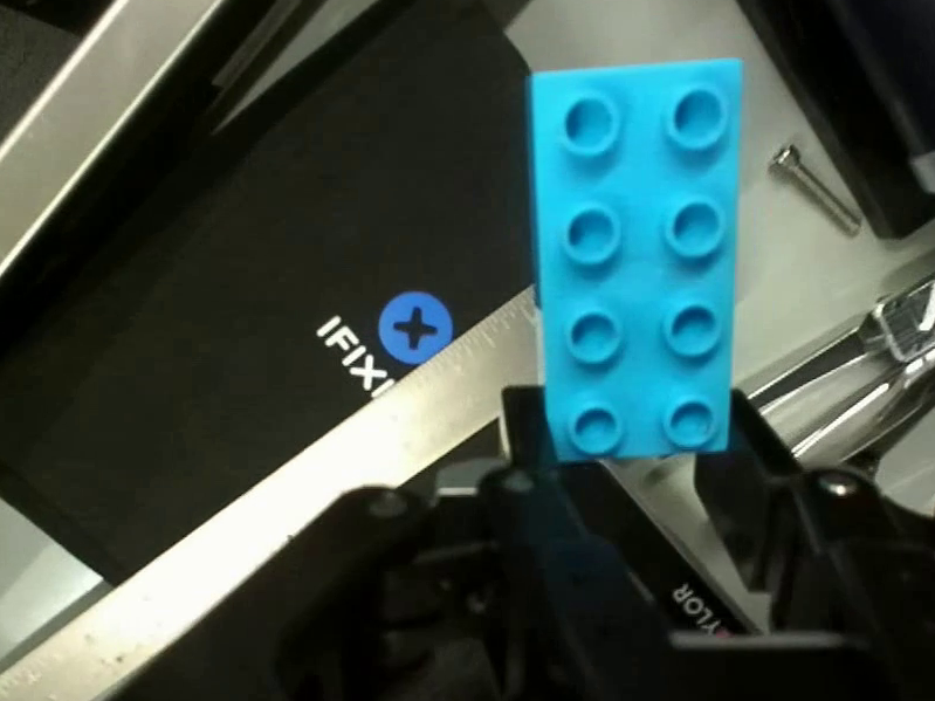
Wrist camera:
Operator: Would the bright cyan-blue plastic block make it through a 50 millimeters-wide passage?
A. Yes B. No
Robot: A
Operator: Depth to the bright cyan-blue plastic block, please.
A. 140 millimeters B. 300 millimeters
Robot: A
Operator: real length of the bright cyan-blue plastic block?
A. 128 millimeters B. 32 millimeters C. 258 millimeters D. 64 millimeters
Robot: D
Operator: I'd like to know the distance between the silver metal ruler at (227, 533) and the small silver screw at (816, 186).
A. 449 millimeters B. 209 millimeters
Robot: B
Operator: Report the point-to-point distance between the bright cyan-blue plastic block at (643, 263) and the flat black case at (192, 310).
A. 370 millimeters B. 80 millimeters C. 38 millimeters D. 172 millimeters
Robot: D
